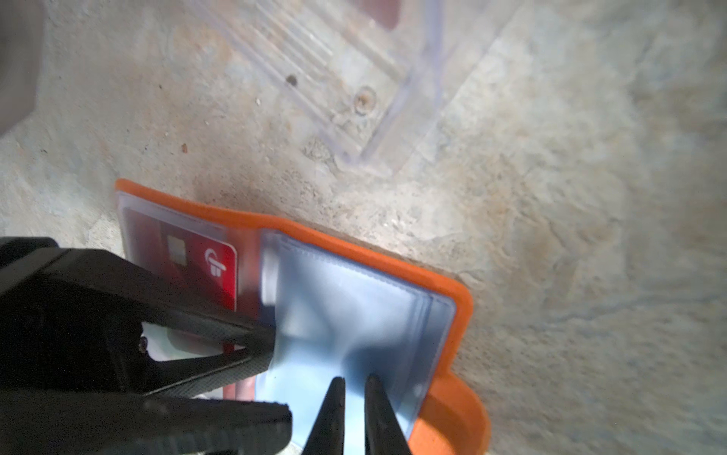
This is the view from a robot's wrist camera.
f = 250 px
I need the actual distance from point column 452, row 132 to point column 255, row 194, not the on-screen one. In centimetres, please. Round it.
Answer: 7 cm
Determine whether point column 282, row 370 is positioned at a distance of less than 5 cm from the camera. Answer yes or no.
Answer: no
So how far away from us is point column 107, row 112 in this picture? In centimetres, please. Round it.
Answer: 13 cm
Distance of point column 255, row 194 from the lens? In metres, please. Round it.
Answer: 0.10 m
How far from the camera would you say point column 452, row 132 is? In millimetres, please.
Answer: 68 mm
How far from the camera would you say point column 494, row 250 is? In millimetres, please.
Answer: 71 mm
